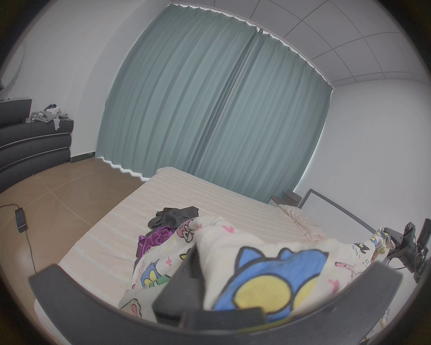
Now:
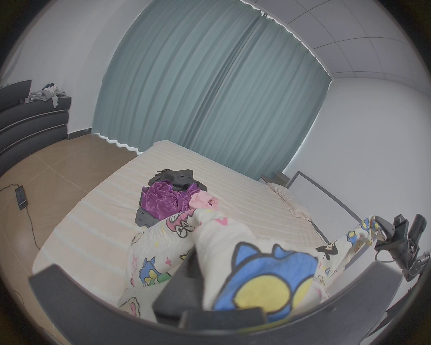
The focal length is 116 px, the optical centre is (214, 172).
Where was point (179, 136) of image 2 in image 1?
[183, 161]
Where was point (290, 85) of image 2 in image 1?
[293, 100]
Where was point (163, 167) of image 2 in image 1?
[165, 202]
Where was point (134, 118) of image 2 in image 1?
[137, 143]
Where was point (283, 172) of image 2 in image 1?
[294, 190]
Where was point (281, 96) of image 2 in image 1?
[285, 113]
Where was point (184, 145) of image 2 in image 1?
[189, 170]
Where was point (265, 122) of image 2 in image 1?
[271, 141]
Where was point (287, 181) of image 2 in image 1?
[299, 200]
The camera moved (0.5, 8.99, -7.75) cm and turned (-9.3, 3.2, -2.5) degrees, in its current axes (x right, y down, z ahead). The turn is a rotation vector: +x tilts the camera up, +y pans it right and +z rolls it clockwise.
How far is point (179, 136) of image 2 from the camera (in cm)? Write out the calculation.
Match in image 1: (183, 161)
Lens distortion: small
Without the rotation = (183, 161) rotated by (9.3, -3.2, 2.5) degrees = (176, 140)
Parallax in y = 140 - 136 = 4 px, too small to triangulate
Estimated depth ≈ 152.9 cm
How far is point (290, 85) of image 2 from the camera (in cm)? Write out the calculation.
Match in image 1: (293, 100)
Lens distortion: too large to triangulate
Estimated depth ≈ 130.8 cm
